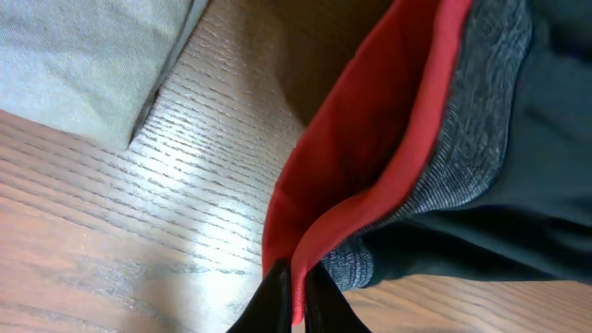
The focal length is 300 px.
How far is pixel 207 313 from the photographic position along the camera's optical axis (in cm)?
20.7

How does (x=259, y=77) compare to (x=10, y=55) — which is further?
(x=259, y=77)

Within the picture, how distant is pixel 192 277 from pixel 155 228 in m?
0.043

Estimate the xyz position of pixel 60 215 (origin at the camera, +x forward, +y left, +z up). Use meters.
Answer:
(0.162, 0.130, -0.027)

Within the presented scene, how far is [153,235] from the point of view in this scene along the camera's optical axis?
0.176 metres

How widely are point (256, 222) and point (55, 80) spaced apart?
0.118 m

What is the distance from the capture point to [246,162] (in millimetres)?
166

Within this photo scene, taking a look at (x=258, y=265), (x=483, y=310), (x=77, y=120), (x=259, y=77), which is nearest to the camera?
(x=77, y=120)

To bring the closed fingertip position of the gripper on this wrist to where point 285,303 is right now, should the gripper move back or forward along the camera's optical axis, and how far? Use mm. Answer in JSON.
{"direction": "back", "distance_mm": 24}

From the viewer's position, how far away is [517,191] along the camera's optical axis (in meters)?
0.192

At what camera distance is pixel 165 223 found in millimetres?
174

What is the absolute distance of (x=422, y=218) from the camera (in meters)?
0.195

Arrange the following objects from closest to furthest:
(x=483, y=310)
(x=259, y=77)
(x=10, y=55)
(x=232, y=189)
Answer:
(x=10, y=55) < (x=259, y=77) < (x=232, y=189) < (x=483, y=310)

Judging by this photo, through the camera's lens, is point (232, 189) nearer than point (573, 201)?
Yes

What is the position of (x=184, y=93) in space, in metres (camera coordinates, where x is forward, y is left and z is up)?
(0.146, 0.056, 0.036)

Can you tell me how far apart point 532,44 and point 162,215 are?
8.78 inches

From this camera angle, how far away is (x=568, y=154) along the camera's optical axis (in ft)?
0.611

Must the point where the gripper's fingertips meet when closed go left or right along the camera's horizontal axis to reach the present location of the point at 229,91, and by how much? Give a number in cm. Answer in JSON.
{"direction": "left", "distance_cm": 3.3}

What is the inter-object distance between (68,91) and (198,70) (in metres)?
0.053

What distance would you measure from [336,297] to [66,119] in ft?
0.398

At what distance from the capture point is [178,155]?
159mm

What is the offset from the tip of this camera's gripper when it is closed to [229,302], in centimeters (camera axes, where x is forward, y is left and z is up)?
(11.1, 4.6, -5.9)

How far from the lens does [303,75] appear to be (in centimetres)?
15.1

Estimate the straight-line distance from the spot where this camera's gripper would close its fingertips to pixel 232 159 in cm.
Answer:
8.6

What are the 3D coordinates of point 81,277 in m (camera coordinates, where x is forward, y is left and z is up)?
(0.180, 0.131, -0.067)

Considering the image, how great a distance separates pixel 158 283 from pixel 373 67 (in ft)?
0.591
